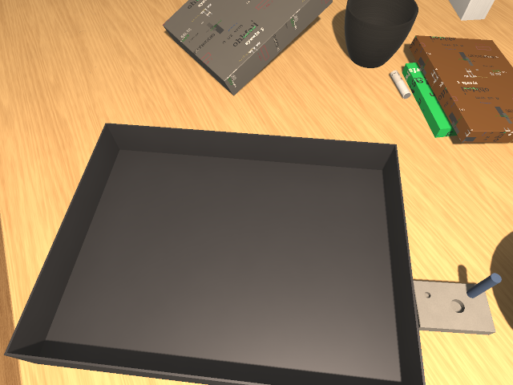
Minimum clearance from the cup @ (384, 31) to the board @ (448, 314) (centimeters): 29.2 cm
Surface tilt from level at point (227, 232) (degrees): 0°
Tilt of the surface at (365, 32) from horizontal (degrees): 86°
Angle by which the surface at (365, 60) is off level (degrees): 69°
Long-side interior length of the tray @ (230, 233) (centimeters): 30.6 cm
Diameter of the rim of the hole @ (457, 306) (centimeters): 1.2 cm
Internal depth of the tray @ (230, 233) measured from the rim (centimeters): 4.4 cm
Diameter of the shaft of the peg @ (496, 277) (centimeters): 0.8 cm
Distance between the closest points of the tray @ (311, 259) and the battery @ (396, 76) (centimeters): 12.0 cm
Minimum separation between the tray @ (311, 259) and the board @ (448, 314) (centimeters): 1.2 cm
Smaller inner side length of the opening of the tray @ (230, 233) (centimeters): 23.1 cm
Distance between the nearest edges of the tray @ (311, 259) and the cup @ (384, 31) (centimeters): 15.7 cm
